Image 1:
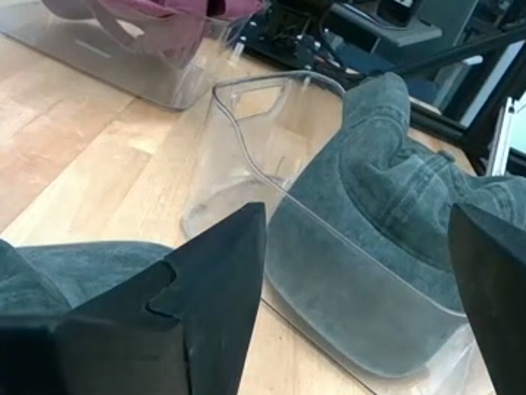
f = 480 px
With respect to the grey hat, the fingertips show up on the left side of the frame.
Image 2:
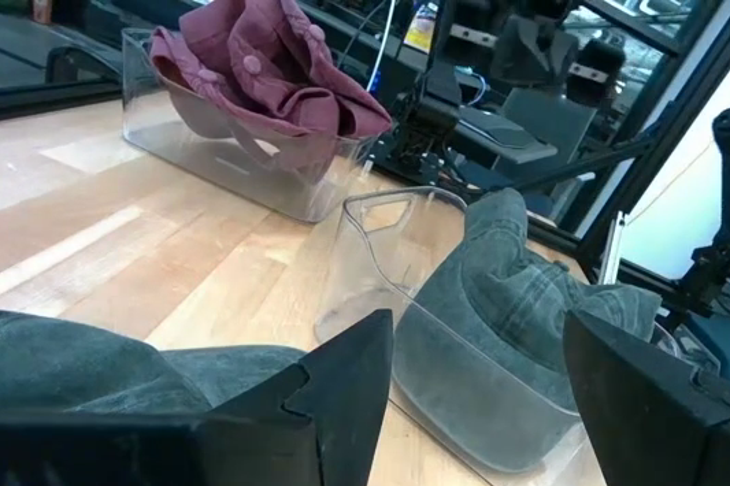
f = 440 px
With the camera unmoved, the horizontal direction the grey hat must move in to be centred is left.
